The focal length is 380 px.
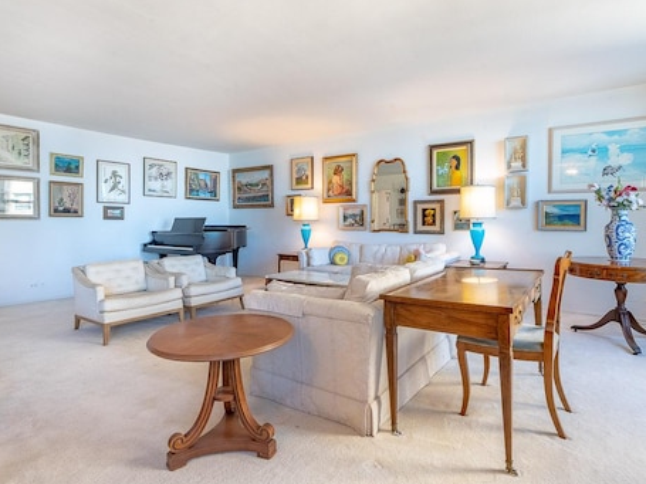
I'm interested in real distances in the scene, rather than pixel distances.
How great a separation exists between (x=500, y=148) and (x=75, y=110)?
572 centimetres

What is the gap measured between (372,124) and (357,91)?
148 centimetres

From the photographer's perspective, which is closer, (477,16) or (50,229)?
(477,16)

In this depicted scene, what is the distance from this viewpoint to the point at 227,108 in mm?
4980

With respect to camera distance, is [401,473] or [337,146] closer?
[401,473]

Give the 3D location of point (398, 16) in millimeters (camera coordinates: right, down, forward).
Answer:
(550, -1653, 2709)

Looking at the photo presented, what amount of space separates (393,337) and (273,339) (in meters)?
0.68

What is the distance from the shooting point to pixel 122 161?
6673mm

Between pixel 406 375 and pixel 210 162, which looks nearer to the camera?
pixel 406 375

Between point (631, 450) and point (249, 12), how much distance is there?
3495 mm

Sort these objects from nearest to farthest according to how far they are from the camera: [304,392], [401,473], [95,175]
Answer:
[401,473]
[304,392]
[95,175]

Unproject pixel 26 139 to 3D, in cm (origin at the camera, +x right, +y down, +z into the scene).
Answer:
(-432, -150, 555)

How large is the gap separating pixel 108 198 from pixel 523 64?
21.0ft

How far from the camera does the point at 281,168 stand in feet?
24.0

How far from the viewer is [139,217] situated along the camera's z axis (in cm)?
698

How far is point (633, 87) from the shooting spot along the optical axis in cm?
423

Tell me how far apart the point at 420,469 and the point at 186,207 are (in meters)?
6.86

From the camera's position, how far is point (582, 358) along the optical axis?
3225 mm

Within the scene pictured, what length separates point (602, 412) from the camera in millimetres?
2330

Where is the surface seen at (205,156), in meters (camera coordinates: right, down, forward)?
(-2.45, -1.79, 7.89)

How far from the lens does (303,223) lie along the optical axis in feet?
23.2

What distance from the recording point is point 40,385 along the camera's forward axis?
281 centimetres

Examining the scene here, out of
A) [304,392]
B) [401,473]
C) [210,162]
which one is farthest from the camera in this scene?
[210,162]
